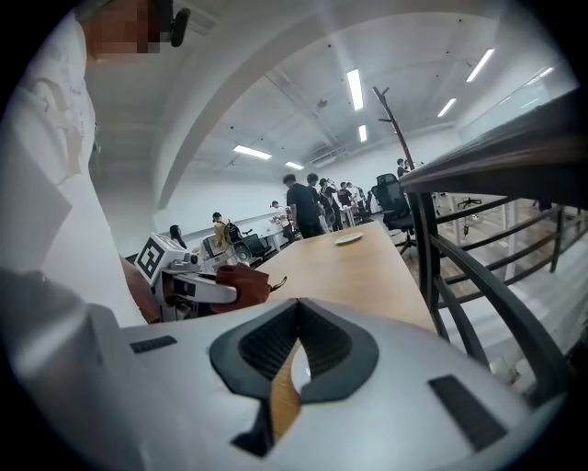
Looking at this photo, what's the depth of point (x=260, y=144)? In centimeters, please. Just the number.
344.2

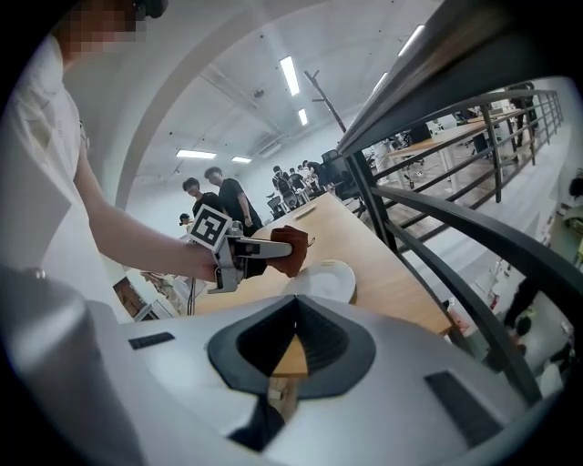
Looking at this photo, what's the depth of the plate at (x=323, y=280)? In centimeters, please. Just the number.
25.6

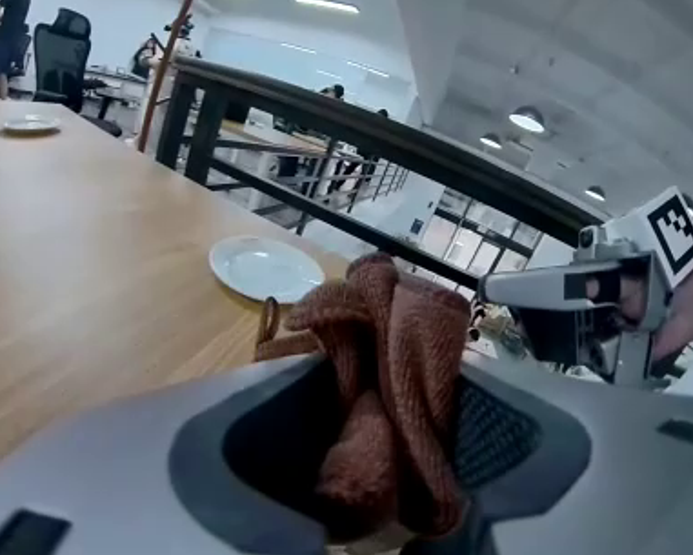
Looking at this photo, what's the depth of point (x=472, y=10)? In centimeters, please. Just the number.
223.6

